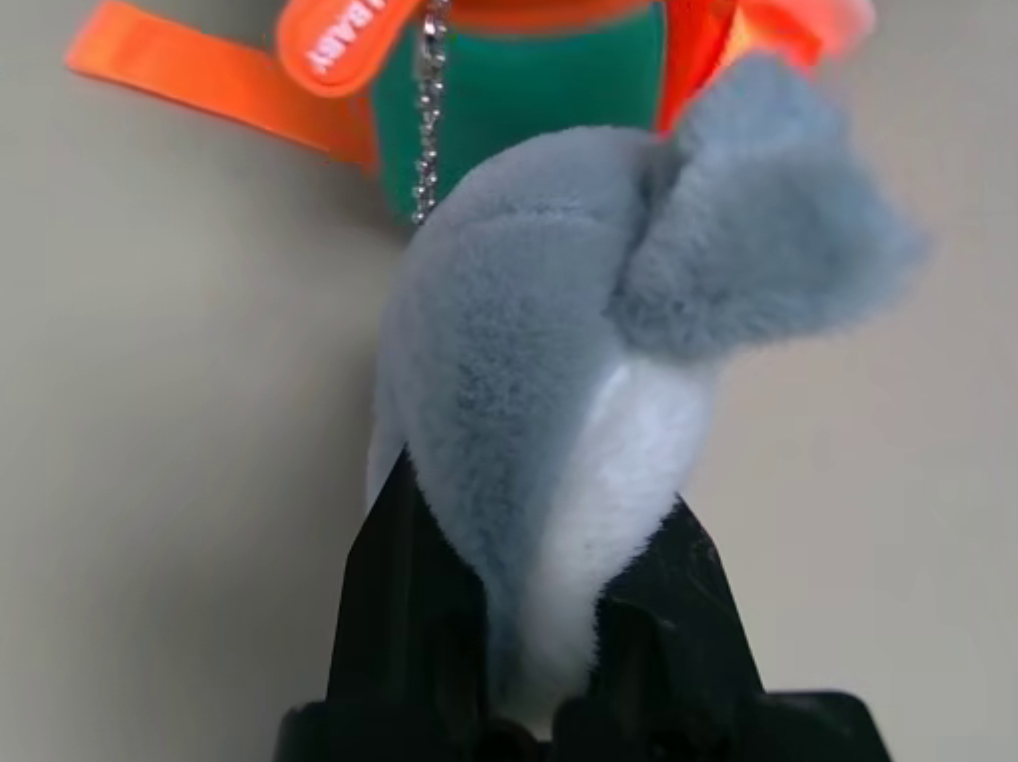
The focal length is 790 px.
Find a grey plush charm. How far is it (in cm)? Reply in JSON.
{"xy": [573, 300], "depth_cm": 8.3}
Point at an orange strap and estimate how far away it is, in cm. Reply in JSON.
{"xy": [130, 46], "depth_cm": 22.2}
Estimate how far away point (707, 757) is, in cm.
6.5
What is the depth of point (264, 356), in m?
0.196
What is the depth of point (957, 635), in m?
0.182
